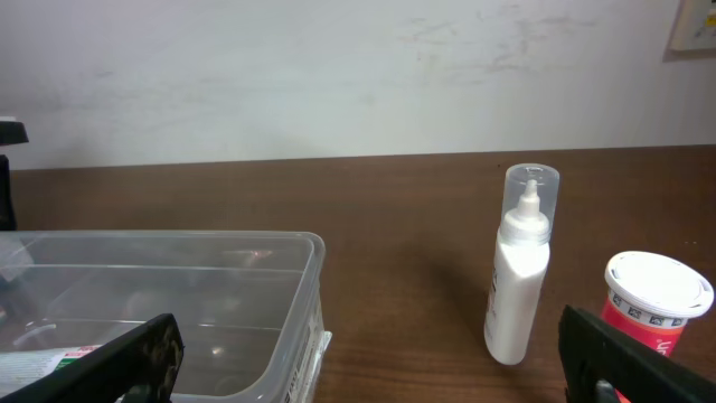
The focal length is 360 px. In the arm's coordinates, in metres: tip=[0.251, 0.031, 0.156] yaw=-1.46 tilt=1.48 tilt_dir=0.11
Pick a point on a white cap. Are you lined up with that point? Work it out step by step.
White cap: at (652, 280)
Going straight down, the gripper lands: below the image
Gap right in the image ~ 0.148 m
Gap up in the image ~ 0.077 m
Image right, in the arm's axes = (cos(yaw), sin(yaw)) = (cos(-1.46), sin(-1.46)) = (0.111, -0.994)
Image up, in the arm's axes = (-sin(yaw), cos(yaw)) = (0.994, 0.111)
Move = gap right * image right + gap up * image up = 0.148 * (0.111, -0.994) + 0.077 * (0.994, 0.111) = (0.093, -0.139) m
Goal = tip + move = (0.251, 0.031) + (0.093, -0.139) = (0.344, -0.108) m
Length of the move = sqrt(0.093**2 + (-0.139)**2) = 0.167 m
Lined up (within 0.02 m)? 0.167 >= 0.02, so no
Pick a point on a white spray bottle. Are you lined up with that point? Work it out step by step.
White spray bottle: at (528, 214)
Going straight down, the gripper lands: below the image
Gap right in the image ~ 0.101 m
Gap up in the image ~ 0.122 m
Image right, in the arm's axes = (cos(yaw), sin(yaw)) = (cos(-1.46), sin(-1.46)) = (0.111, -0.994)
Image up, in the arm's axes = (-sin(yaw), cos(yaw)) = (0.994, 0.111)
Move = gap right * image right + gap up * image up = 0.101 * (0.111, -0.994) + 0.122 * (0.994, 0.111) = (0.132, -0.087) m
Goal = tip + move = (0.251, 0.031) + (0.132, -0.087) = (0.383, -0.056) m
Length of the move = sqrt(0.132**2 + (-0.087)**2) = 0.158 m
Lined up (within 0.02 m)? 0.158 >= 0.02, so no
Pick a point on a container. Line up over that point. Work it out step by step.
Container: at (91, 281)
Going straight down, the gripper lands: below the image
Gap right in the image ~ -0.251 m
Gap up in the image ~ 0.180 m
Image right, in the arm's axes = (cos(yaw), sin(yaw)) = (cos(-1.46), sin(-1.46)) = (0.111, -0.994)
Image up, in the arm's axes = (-sin(yaw), cos(yaw)) = (0.994, 0.111)
Move = gap right * image right + gap up * image up = -0.251 * (0.111, -0.994) + 0.180 * (0.994, 0.111) = (0.151, 0.269) m
Goal = tip + move = (0.251, 0.031) + (0.151, 0.269) = (0.402, 0.300) m
Length of the move = sqrt(0.151**2 + 0.269**2) = 0.308 m
Lined up already (within 0.02 m)? 0.308 >= 0.02, so no
